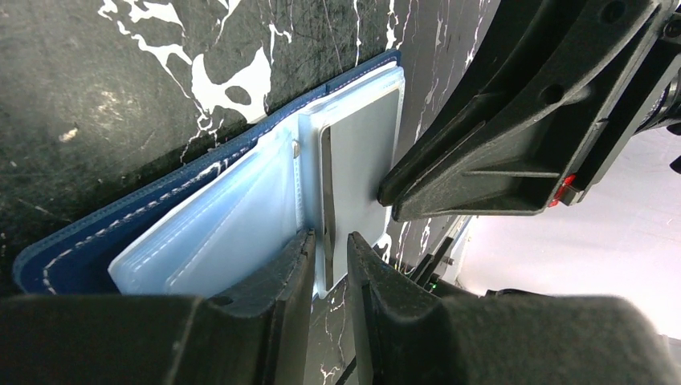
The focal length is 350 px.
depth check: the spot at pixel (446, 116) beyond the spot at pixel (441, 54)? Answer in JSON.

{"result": false}

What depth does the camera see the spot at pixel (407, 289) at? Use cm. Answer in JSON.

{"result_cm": 8.3}

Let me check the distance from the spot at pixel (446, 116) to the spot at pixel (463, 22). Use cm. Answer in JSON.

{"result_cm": 12.1}

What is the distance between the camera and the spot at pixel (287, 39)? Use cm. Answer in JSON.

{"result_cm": 10.6}

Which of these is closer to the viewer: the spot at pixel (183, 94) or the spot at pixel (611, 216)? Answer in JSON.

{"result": "spot at pixel (183, 94)"}

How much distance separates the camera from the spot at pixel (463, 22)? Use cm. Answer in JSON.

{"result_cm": 24.2}

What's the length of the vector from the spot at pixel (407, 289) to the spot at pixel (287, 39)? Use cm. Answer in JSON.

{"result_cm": 8.1}

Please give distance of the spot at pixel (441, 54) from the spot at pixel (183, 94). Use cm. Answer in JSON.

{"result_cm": 18.8}

